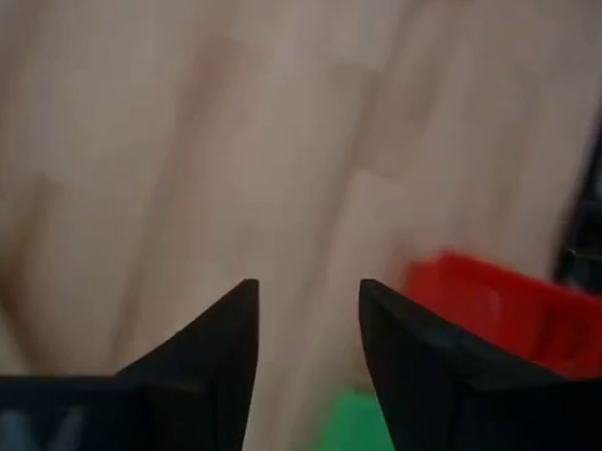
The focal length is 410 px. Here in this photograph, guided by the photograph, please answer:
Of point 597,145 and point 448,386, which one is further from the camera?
point 597,145

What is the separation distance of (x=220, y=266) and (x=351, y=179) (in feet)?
0.404

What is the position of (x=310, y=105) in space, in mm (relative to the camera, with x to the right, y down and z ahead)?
(7, -92, 316)

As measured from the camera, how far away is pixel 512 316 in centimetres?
35.7

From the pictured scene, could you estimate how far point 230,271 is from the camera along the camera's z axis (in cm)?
30.5

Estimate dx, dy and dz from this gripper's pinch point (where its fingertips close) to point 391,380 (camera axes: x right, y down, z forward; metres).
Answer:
(0.015, 0.012, -0.025)

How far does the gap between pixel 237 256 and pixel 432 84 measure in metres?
0.211

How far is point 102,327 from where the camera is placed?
285 millimetres

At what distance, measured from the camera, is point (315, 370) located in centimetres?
32.4

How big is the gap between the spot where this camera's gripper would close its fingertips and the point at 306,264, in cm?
21.0

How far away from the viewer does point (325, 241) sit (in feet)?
1.057

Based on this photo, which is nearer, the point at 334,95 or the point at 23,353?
the point at 23,353

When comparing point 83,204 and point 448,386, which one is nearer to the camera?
point 448,386

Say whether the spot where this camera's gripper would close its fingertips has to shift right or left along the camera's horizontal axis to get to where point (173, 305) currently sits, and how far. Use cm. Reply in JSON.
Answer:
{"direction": "left", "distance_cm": 9.8}

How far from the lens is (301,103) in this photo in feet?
1.030

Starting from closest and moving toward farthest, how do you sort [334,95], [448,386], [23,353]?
1. [448,386]
2. [23,353]
3. [334,95]

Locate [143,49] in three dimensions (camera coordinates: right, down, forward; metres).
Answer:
(-0.113, -0.127, 0.285)

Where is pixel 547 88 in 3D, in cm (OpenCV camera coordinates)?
(21.4, -12.0, 36.5)

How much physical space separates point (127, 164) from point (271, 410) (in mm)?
217

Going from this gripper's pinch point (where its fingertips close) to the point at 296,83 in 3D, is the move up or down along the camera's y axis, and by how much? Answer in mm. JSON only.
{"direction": "up", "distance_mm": 129}

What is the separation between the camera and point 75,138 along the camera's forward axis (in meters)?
0.277

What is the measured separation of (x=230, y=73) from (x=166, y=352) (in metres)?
0.273

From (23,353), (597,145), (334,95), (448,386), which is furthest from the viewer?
(597,145)

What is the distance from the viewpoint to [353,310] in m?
0.330

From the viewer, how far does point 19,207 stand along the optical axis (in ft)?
0.883

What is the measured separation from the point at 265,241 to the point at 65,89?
0.178 meters

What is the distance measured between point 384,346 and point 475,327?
0.300 m
